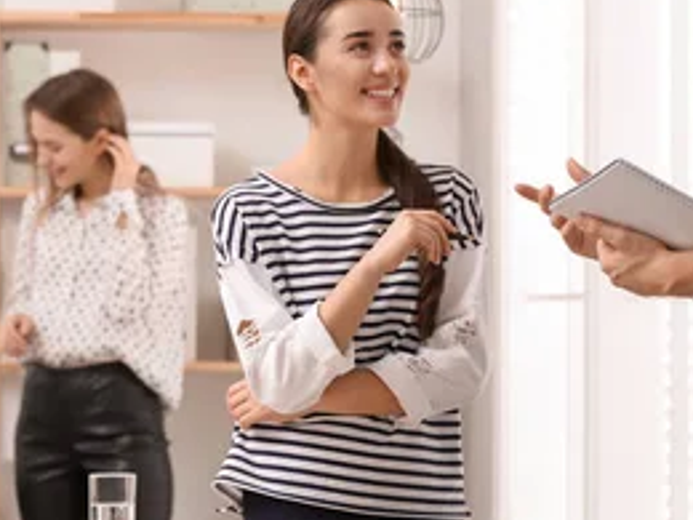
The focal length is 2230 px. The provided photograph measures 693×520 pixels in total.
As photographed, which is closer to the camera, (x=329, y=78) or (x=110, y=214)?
(x=329, y=78)

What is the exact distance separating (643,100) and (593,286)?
438mm

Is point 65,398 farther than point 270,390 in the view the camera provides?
Yes

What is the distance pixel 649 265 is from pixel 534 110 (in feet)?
9.86

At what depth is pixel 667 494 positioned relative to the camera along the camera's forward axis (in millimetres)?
4234

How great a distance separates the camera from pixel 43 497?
16.5ft

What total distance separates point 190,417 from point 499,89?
1.23m

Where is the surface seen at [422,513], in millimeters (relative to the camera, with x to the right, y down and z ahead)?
(94, 314, 2774)

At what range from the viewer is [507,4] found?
540 centimetres

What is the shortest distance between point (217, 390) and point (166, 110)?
749 mm

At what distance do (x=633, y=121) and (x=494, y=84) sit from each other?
1.11 meters

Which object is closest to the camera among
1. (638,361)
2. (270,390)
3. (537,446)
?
(270,390)

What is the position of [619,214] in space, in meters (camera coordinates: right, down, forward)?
(0.28, -0.05, 2.29)

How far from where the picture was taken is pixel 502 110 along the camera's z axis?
543cm

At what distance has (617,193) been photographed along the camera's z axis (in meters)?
2.24

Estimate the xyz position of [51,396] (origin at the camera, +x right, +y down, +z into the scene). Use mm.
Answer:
(-667, 307, 5072)

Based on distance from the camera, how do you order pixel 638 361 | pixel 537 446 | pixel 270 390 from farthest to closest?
pixel 537 446, pixel 638 361, pixel 270 390

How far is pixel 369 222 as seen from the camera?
285cm

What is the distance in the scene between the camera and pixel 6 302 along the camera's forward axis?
5595mm

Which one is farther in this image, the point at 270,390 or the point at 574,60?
the point at 574,60

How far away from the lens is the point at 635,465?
14.4 ft

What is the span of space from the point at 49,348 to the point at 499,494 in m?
1.14

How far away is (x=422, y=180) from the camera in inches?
114
